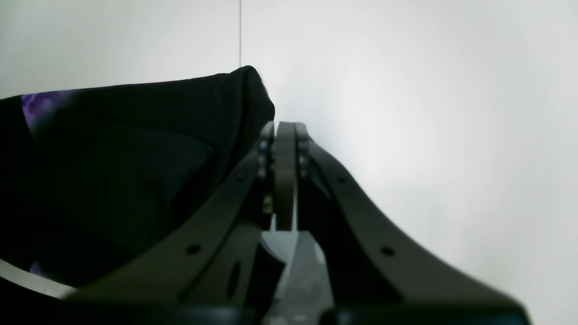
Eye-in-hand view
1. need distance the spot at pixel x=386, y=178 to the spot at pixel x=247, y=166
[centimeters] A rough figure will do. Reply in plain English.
The spot at pixel x=386, y=178 and the spot at pixel x=247, y=166 sit about 14 cm from each other.
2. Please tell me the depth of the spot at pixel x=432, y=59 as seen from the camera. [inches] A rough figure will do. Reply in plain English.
From where the picture was taken, the spot at pixel x=432, y=59 is about 7 in away.
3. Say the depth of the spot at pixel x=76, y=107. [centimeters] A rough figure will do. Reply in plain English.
In camera coordinates, the spot at pixel x=76, y=107 has a depth of 23 cm.
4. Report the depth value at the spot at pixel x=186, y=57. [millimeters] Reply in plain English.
The depth of the spot at pixel x=186, y=57 is 232 mm.
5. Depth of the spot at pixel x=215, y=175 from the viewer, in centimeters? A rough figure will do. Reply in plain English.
The estimated depth of the spot at pixel x=215, y=175 from the camera is 20 cm.
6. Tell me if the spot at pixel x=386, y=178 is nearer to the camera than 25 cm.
yes
